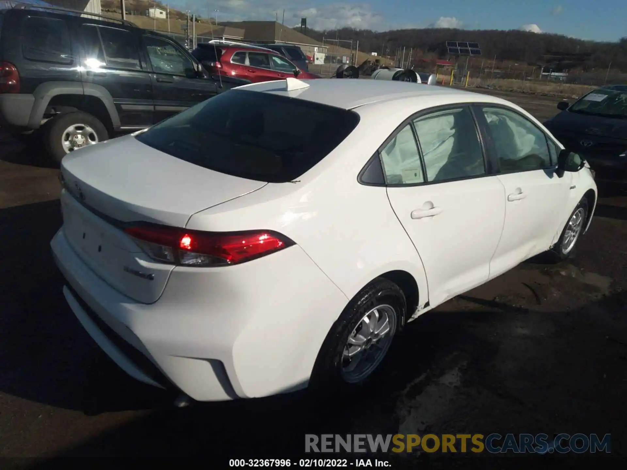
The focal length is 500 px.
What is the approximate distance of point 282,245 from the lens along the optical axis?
2129mm

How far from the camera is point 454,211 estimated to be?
2.97 m

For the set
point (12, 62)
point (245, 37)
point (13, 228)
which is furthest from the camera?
point (245, 37)

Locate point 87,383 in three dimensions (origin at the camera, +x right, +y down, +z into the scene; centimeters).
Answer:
(-125, 83, 275)

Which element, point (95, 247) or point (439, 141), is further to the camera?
point (439, 141)

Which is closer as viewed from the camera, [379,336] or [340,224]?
[340,224]

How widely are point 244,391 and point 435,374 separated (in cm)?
139

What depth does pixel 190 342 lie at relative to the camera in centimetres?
206

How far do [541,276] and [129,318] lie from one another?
3832 millimetres

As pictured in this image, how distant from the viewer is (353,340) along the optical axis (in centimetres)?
267

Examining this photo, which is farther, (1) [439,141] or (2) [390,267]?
(1) [439,141]

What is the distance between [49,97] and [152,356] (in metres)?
5.32

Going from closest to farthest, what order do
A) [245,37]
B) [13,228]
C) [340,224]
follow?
[340,224], [13,228], [245,37]

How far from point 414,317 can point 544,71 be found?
231 feet

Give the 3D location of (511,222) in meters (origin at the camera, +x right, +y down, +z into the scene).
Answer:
(1.41, -0.09, 3.52)

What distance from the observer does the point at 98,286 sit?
2.34m

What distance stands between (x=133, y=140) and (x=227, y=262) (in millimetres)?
1378

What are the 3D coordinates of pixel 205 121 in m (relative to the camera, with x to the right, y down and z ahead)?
(-0.67, -0.70, 3.07)

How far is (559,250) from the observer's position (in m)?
4.66

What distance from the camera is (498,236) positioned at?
344cm

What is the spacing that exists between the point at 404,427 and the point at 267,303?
1.13m

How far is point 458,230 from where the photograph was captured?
303 centimetres

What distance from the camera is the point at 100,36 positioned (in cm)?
659
